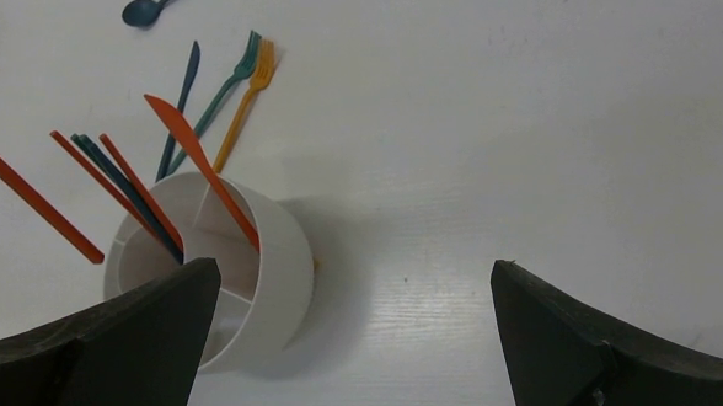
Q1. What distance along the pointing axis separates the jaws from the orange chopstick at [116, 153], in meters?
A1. 0.132m.

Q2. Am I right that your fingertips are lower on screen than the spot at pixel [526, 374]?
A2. No.

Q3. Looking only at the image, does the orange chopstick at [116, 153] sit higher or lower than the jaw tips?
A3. Higher.

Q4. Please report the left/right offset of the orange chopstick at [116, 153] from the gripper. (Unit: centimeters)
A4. Left 15.0cm.

